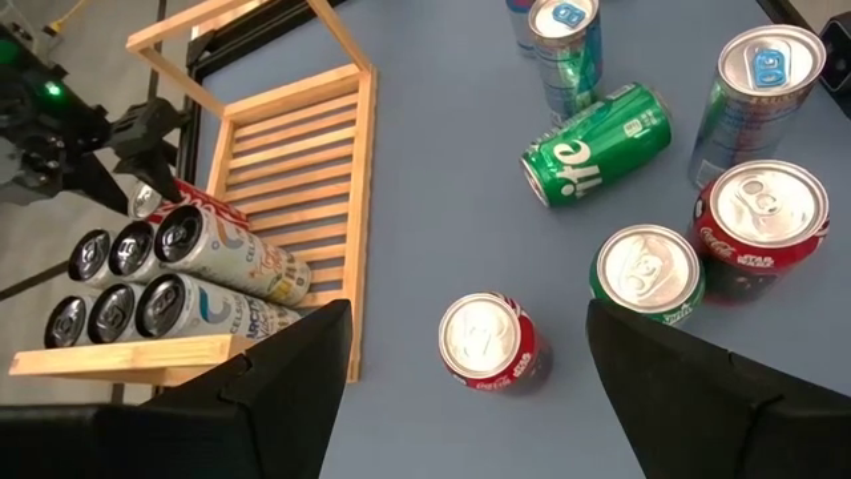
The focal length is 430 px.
Question: Report the distance the red-topped can at (495,350) lies ahead of the fingertips along the gripper's heading. Tell me briefly.
Answer: Estimated 13.7 centimetres.

Question: You're looking through the wrist camera. How would you move to aim straight at the red-topped can at (495,350)? Answer in a sentence.
Answer: The move is 3.1 centimetres right and 10.2 centimetres down.

Question: Approach-axis distance from fingertips to the red can at (761,224), please. Tell me briefly.
Answer: 13.6 centimetres more.

